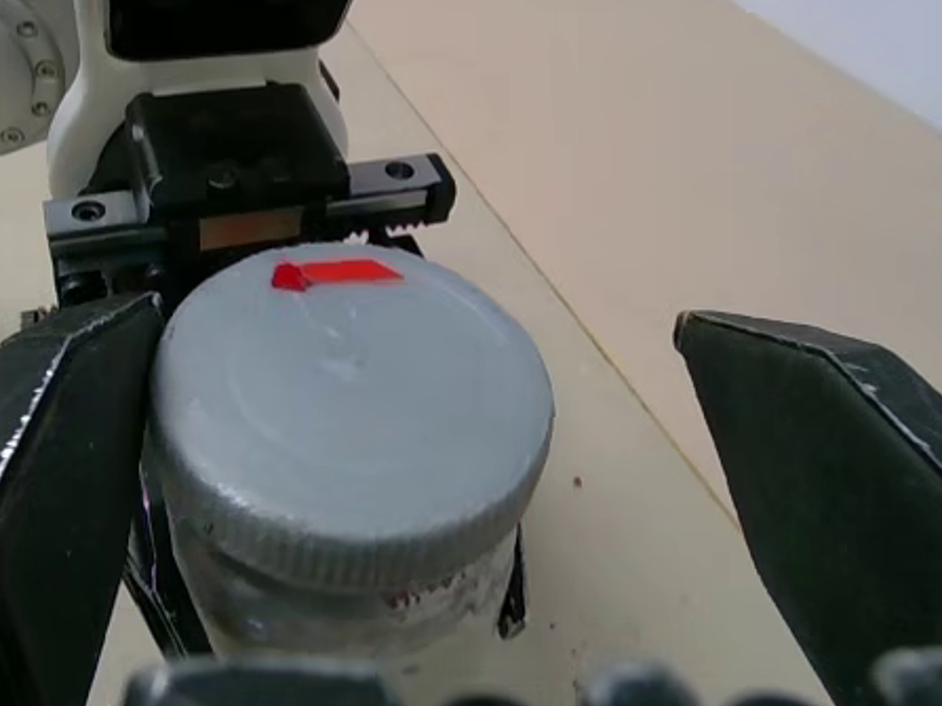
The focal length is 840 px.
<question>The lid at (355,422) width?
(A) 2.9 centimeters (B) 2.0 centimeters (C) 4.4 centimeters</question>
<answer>(C) 4.4 centimeters</answer>
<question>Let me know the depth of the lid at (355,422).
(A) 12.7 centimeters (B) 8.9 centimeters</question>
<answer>(B) 8.9 centimeters</answer>
